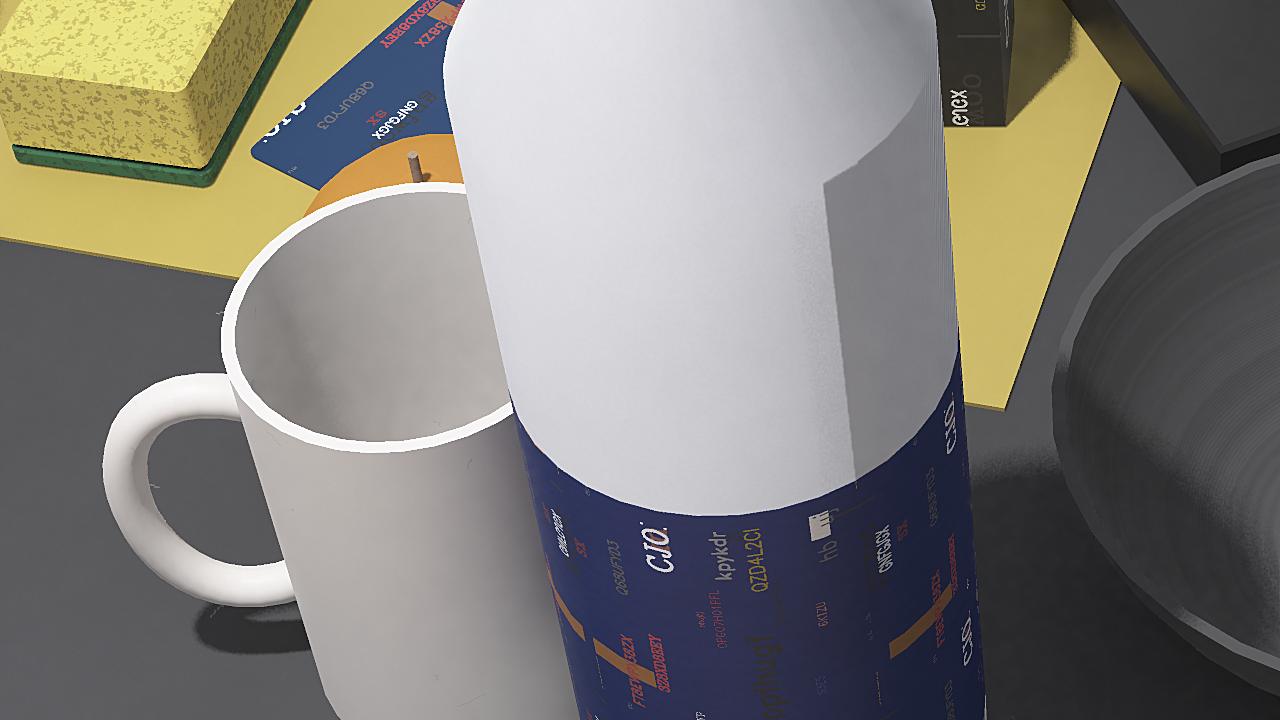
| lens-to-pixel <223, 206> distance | 36.6 inches |
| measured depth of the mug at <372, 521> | 28.6 inches |
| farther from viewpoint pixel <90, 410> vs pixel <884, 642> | pixel <90, 410> |
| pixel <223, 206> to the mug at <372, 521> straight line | 8.8 inches |
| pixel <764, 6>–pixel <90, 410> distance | 14.4 inches |
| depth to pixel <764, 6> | 22.3 inches |
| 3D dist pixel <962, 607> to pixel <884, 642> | 1.1 inches |
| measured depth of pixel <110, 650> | 32.6 inches |
